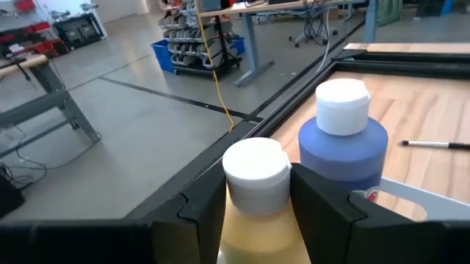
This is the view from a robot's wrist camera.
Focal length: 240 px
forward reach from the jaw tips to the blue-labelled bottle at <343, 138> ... 2 centimeters
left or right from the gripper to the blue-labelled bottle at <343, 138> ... Right
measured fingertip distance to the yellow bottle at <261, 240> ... 3 centimeters
